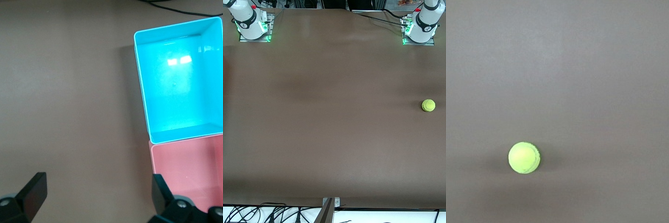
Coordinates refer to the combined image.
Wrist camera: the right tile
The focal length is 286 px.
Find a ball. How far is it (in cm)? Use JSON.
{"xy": [524, 158], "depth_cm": 58.0}
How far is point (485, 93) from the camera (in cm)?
61.4
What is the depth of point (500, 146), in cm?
62.8
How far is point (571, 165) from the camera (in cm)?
63.4
